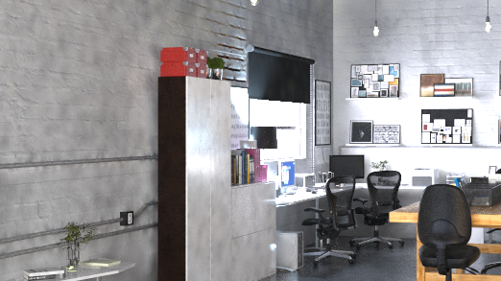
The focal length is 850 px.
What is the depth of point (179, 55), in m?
7.53
